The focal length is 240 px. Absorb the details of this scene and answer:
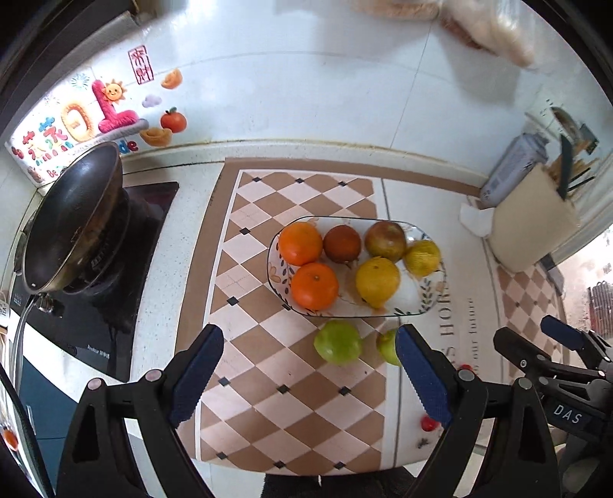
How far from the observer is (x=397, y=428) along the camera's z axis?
0.842 ft

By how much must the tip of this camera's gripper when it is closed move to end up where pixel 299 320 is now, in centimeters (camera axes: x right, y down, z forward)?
(-1.2, 5.1, 19.2)

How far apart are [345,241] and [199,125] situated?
366mm

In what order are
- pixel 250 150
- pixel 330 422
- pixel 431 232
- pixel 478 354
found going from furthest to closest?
pixel 250 150 > pixel 431 232 > pixel 478 354 > pixel 330 422

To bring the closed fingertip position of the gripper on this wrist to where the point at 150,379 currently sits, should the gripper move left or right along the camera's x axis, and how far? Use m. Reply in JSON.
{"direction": "left", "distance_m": 0.058}

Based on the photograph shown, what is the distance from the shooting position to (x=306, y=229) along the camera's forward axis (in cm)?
31.5

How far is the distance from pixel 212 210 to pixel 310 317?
0.837 ft

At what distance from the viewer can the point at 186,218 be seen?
15.27 inches

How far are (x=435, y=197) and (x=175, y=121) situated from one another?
56.1 cm

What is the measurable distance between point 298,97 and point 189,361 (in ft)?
1.339

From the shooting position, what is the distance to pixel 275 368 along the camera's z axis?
293 mm

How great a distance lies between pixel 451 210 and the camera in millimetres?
424

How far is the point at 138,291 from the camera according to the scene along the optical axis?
32.1cm

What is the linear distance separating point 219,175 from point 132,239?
0.718ft

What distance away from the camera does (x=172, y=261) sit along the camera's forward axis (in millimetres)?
351

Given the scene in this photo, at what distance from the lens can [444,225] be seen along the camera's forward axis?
0.406 metres

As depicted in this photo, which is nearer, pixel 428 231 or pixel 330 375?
pixel 330 375

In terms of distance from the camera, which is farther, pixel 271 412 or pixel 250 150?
pixel 250 150

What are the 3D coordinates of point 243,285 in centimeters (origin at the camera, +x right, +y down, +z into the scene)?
(-9.7, 3.9, 34.0)

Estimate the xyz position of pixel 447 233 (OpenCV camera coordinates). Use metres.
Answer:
(0.271, -0.052, 0.398)

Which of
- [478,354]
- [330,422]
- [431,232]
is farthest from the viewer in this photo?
[431,232]

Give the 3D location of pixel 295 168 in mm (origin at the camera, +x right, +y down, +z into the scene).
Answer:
(-25, -183, 445)

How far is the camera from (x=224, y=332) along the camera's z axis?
30.9 cm

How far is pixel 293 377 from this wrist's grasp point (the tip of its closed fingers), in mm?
202

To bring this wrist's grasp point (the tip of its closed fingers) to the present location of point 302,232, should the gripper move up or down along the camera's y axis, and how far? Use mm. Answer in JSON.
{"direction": "up", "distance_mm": 72}

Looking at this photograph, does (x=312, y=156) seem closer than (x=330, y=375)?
No

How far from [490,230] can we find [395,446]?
0.435m
